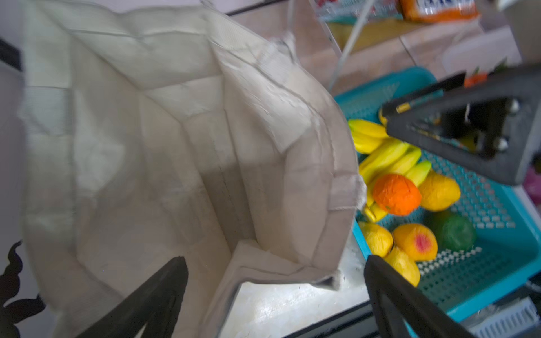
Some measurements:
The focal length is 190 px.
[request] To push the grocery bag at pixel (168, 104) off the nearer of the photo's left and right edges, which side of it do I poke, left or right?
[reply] right
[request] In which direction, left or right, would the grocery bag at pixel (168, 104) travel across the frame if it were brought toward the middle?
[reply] right
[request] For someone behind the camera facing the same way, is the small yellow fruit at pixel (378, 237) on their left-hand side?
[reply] no
